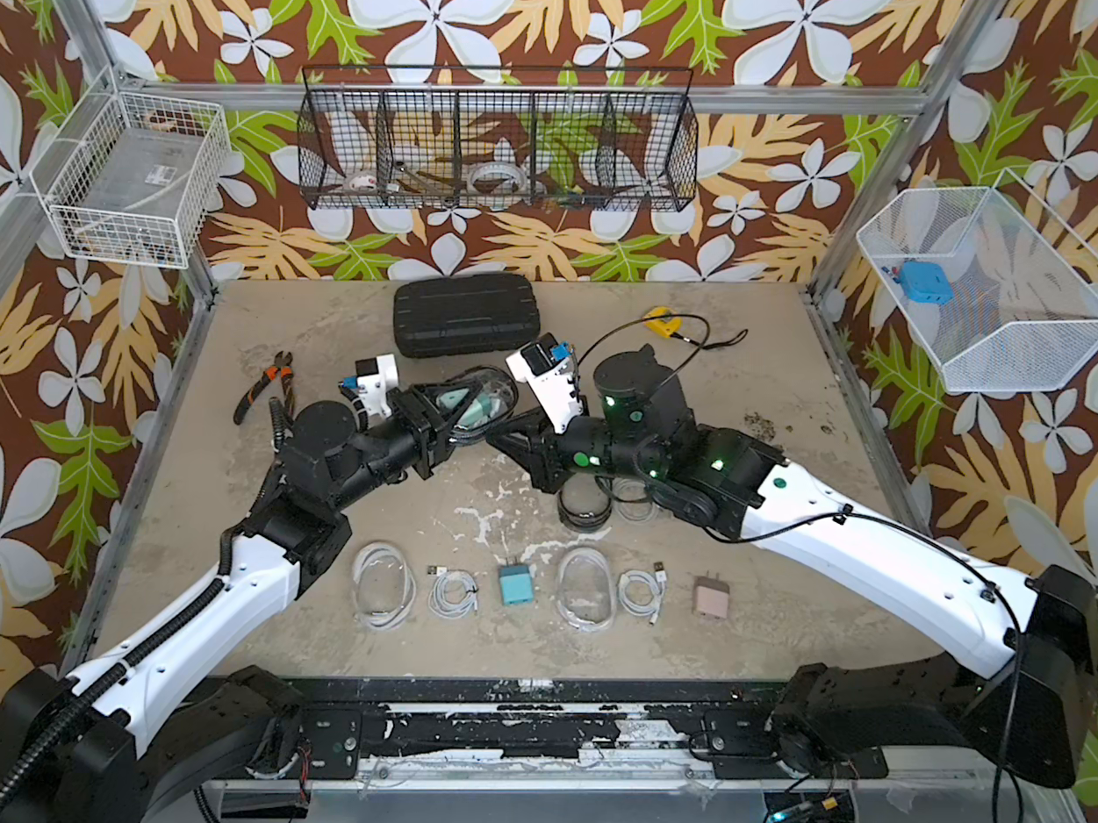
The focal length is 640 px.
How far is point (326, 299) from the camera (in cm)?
122.3
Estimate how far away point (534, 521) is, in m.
0.939
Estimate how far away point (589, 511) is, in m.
0.905
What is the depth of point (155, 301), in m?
1.099
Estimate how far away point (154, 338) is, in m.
1.096
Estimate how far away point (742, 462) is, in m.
0.541
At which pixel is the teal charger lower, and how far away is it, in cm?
(516, 582), 86.4 cm
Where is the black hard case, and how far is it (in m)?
(432, 316), 1.117 m
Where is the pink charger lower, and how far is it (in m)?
(712, 594), 0.855 m
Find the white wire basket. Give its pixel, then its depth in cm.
(136, 179), 87.0 cm
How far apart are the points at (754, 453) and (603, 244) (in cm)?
72.2
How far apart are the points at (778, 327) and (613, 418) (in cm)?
77.5
